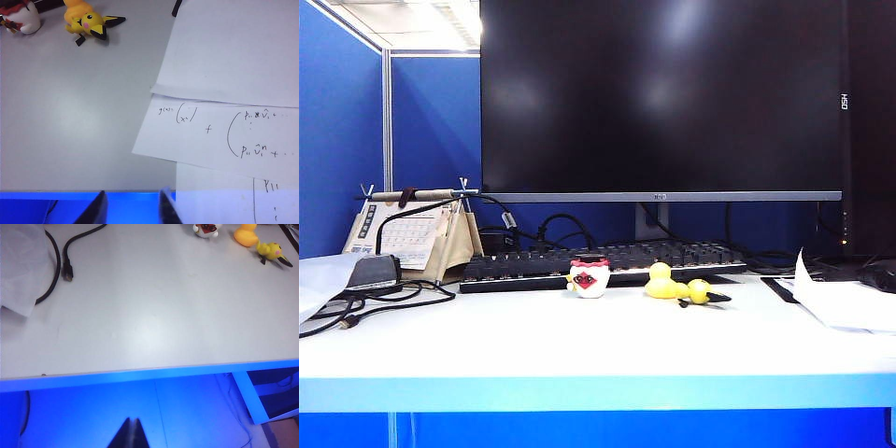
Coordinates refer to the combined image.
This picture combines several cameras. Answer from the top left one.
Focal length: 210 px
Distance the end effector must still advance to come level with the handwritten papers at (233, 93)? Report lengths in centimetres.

The handwritten papers at (233, 93) lie ahead of the gripper tips, along the gripper axis, by 11 cm.

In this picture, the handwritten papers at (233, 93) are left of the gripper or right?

In the photo, the handwritten papers at (233, 93) are found to the right of the gripper.

